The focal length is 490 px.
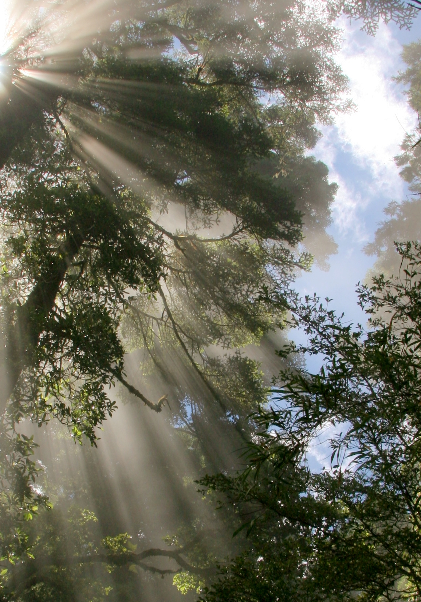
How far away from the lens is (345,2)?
10.9 m

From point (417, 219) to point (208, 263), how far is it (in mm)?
27199

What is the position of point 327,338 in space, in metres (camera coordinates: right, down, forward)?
(0.98, 0.34, 4.28)

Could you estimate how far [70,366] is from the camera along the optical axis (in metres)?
6.00

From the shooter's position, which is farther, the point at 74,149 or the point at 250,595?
the point at 74,149

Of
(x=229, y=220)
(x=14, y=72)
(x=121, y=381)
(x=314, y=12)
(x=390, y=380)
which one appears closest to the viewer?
(x=390, y=380)

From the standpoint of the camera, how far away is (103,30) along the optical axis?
9350 millimetres

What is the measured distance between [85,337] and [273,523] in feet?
12.7

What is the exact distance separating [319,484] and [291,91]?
8712 mm

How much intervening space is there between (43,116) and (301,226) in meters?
4.59

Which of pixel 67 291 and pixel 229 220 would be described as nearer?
pixel 67 291

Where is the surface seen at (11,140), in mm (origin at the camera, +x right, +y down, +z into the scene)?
(-2821, -2238, 6896)

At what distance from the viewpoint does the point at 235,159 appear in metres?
8.46

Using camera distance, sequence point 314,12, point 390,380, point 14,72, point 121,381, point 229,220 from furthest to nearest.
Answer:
point 229,220
point 314,12
point 14,72
point 121,381
point 390,380

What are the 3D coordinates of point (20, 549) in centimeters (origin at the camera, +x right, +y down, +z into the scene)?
(-245, 321, 586)

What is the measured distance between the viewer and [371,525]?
3.96 metres

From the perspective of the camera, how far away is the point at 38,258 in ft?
20.7

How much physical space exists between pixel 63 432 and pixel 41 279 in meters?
7.58

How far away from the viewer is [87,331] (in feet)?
19.2

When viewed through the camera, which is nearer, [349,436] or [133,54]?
[349,436]

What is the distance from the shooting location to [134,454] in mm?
14635

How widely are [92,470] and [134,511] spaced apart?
1749mm

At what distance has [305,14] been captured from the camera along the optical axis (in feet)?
37.7
